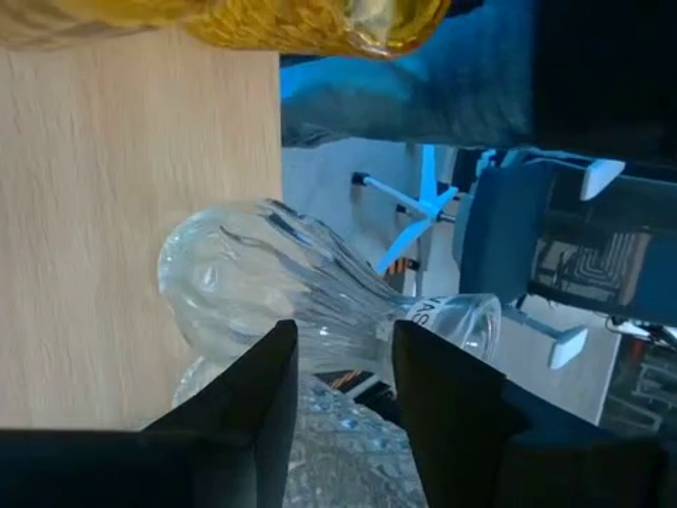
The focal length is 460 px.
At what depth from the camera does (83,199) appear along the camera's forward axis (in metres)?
0.140

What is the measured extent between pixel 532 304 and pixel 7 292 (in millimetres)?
2186

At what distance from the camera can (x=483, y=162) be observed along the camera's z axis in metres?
1.541

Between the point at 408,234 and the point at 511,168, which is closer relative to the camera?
the point at 511,168

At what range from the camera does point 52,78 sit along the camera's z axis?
0.125 metres

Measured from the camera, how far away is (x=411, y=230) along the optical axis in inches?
74.09

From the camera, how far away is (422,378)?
3.40 inches

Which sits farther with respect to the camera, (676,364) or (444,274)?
(676,364)

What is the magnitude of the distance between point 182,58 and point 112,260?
0.241ft

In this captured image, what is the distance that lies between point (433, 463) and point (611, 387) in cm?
500.3

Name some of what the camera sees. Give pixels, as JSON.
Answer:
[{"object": "ribbed clear vase", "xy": [257, 284]}]

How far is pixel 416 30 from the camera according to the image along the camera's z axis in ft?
0.420

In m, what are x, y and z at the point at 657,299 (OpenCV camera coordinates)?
(1.115, 0.162, 1.680)

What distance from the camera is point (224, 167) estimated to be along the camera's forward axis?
0.177 metres

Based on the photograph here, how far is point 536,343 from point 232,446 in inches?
136.41

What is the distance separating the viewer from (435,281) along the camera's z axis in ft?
7.191

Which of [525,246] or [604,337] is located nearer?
[525,246]

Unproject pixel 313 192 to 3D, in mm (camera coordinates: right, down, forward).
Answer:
(-85, -203, 1522)
